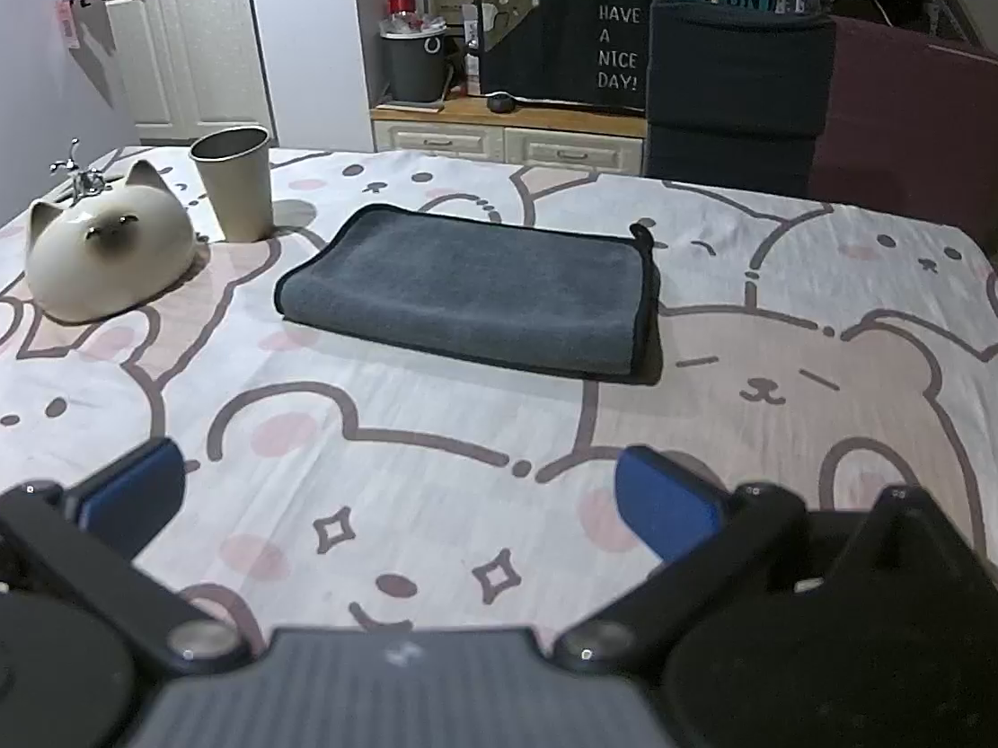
Prompt: Identify the smaller object in real life: the cat-shaped ceramic bowl at [104, 254] or the cup. Return JSON.
Response: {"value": "cup"}

Prompt: State whether the cat-shaped ceramic bowl at [104, 254] lies to the right or left of the dark grey towel at [528, 298] as seen in the image. Return JSON.
Response: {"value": "left"}

Prompt: To put the cup where the dark grey towel at [528, 298] is, should it go right or left in the photo? Return JSON.
Response: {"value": "right"}

Prompt: In the frame, which way do you look from the cup to find the dark grey towel at [528, 298]: down or up? Return JSON.
Response: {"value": "down"}

